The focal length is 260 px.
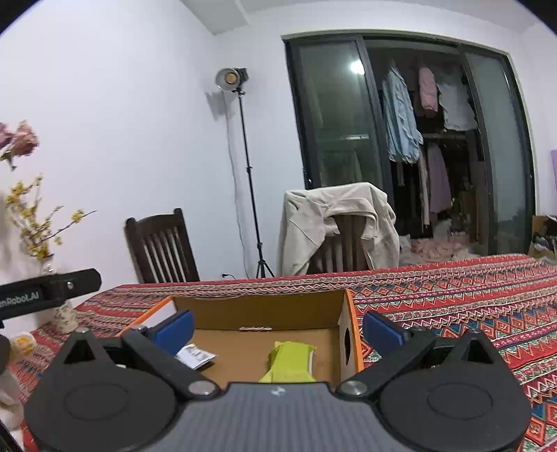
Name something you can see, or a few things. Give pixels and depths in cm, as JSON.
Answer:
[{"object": "jacket", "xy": [331, 224], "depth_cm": 119.0}]

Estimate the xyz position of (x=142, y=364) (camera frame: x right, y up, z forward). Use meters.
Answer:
(-0.042, -0.035, 0.067)

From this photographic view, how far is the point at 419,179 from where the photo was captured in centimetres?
277.3

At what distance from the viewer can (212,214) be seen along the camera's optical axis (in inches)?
62.63

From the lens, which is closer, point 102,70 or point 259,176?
point 102,70

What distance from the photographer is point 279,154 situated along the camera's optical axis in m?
1.85

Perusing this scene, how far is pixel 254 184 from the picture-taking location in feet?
6.12

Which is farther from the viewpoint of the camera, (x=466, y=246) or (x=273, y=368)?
(x=466, y=246)

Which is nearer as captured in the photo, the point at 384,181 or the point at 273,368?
the point at 273,368

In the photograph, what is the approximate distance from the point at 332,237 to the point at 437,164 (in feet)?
8.33

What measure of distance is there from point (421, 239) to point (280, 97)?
2.58 m

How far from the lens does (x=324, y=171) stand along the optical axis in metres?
2.01

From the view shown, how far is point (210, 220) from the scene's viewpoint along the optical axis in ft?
5.12

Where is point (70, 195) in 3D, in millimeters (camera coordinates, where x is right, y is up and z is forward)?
(-673, 181, 622)

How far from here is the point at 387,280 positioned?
1.921ft

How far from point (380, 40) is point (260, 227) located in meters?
2.02

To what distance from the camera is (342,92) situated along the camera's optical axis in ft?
5.91

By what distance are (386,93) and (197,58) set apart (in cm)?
185.3
